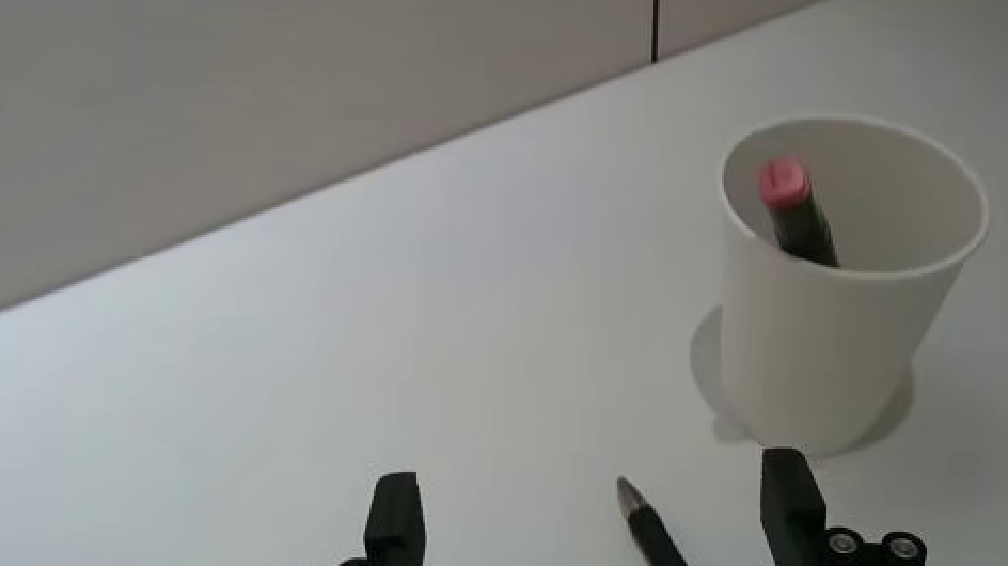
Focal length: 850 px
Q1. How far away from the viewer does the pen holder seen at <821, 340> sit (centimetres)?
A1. approx. 26.8 centimetres

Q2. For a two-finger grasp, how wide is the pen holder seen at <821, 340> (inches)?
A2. approx. 2.8 inches

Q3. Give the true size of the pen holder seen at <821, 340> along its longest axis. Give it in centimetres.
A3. approx. 12.1 centimetres

